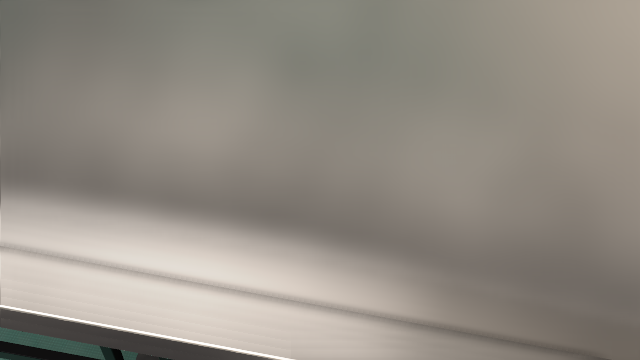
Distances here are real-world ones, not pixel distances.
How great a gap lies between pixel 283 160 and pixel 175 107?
0.053m

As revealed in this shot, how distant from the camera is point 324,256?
28.3 centimetres

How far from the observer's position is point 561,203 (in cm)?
22.9

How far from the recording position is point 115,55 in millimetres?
203

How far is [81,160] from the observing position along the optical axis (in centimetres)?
25.2

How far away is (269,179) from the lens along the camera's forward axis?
244 mm

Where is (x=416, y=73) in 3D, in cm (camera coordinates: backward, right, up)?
(-19.1, 3.7, 4.0)

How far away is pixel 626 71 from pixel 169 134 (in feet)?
0.613

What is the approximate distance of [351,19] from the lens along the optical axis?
17.9 cm

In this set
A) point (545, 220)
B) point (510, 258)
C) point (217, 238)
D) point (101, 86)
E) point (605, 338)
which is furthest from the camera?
point (605, 338)

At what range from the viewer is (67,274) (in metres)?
0.314

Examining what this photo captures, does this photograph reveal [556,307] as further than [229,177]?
Yes

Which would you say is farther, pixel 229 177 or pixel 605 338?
pixel 605 338

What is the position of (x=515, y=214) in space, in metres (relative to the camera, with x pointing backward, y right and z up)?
(-0.238, 0.093, -0.016)

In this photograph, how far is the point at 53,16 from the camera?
0.637ft

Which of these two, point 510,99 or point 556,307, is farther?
point 556,307

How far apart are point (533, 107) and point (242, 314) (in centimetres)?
20.7

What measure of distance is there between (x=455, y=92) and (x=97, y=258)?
24.4cm

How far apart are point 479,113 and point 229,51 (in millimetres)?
102

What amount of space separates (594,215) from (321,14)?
0.156 m

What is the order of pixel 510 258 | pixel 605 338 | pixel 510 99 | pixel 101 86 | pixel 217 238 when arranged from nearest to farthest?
pixel 510 99, pixel 101 86, pixel 510 258, pixel 217 238, pixel 605 338

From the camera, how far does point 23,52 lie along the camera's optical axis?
208 mm

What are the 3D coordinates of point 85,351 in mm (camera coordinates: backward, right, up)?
(-1348, -630, -461)
